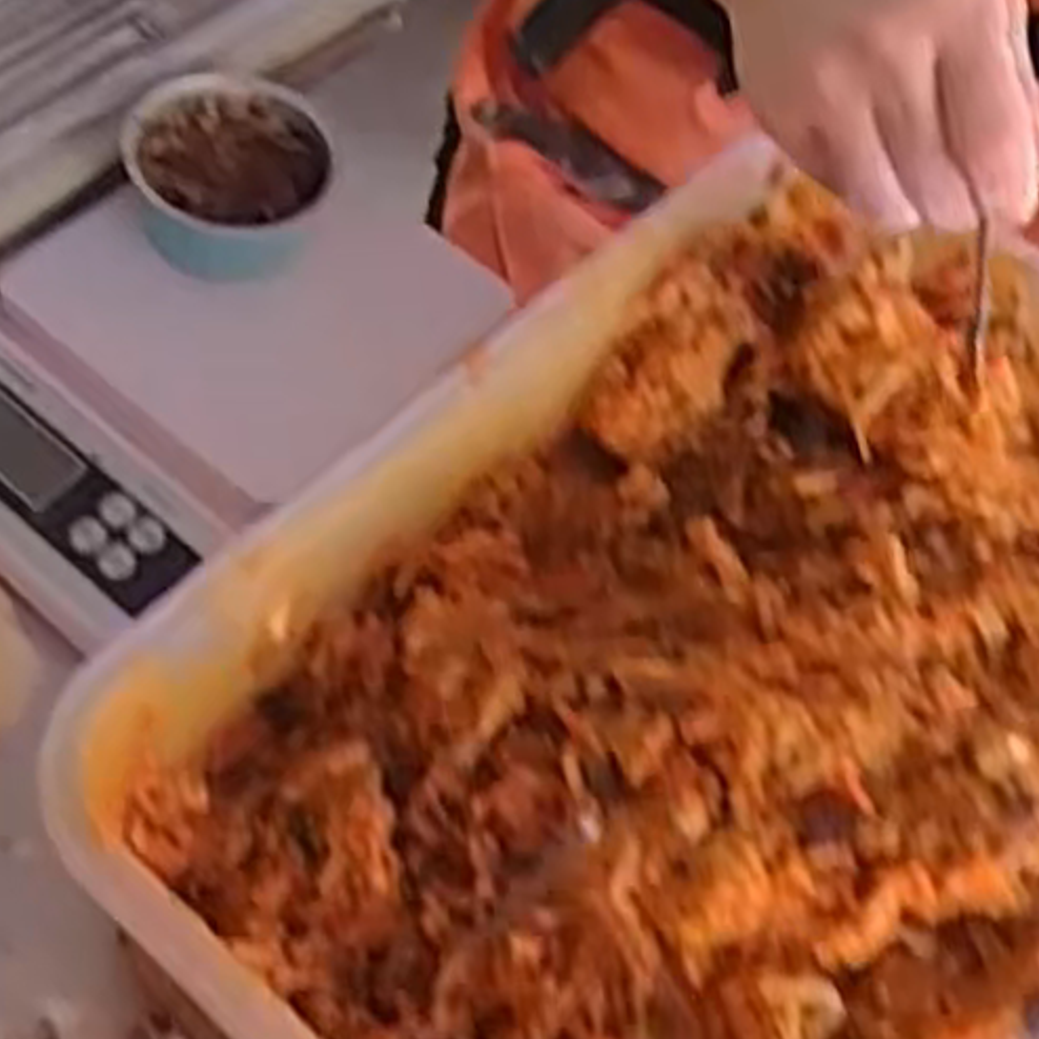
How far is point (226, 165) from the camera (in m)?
0.609
